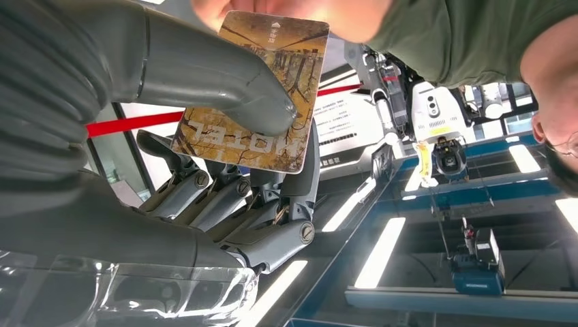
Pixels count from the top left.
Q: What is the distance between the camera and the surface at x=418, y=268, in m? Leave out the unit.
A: 2.8
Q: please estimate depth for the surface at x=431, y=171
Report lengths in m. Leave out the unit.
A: 1.8
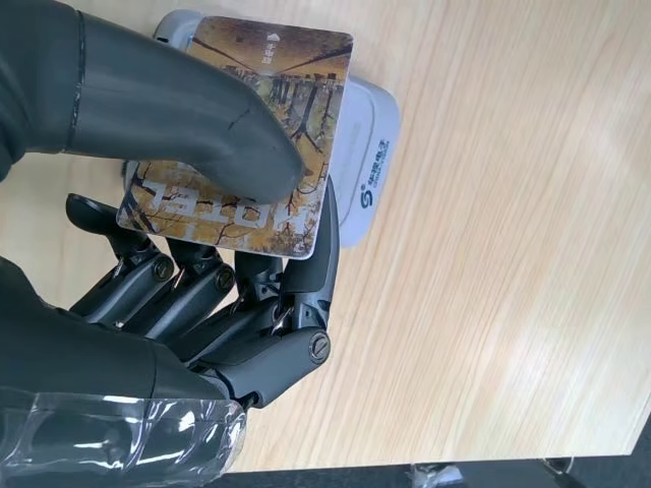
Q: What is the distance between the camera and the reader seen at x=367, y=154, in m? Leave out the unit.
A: 0.2
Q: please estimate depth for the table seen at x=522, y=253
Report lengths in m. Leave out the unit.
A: 0.3
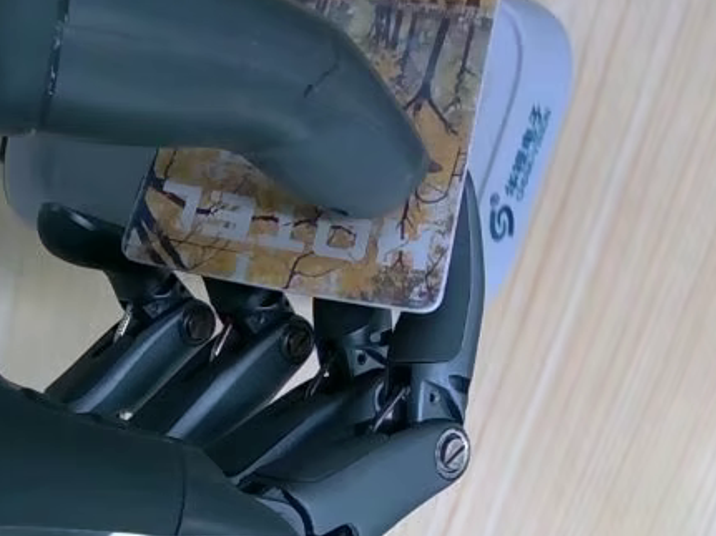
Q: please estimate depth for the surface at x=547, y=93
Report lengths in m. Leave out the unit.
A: 0.2
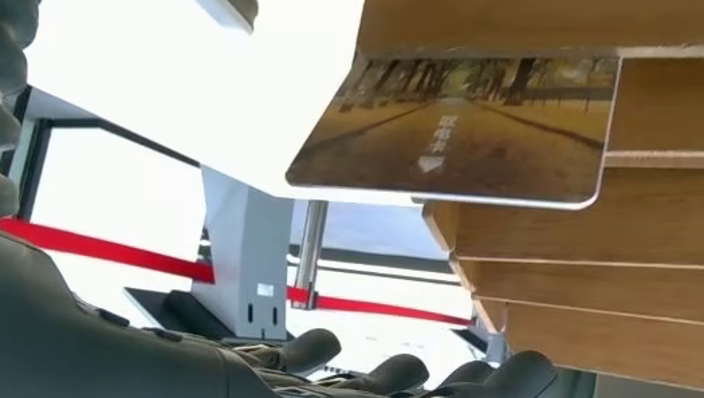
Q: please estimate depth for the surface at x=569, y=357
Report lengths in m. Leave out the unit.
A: 0.2
